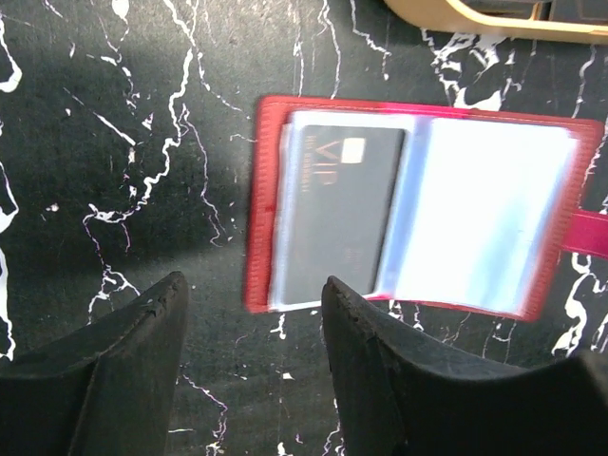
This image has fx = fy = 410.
Question: From the camera's point of view, is the spot at <199, 360> more than 100 mm away?
Answer: yes

Question: The spot at <51, 338>: more than 400 mm from the lens or not?
Answer: no

Question: How much is the distance from the spot at <78, 160> to the spot at <132, 26>? No need to be exact. Tell me briefly.
Answer: Looks like 55 mm.

Question: Depth reading at the spot at <132, 26>? No need to be exact. Tell me briefly.
Answer: Somewhere near 145 mm.

Question: Am I right that the spot at <78, 160> is closer to the camera than the spot at <440, 267>, or not?
Answer: yes

Question: What's the range from the camera to the spot at <221, 298>? No need to be exact. Answer in a sentence.
Answer: I'd say 200 mm.

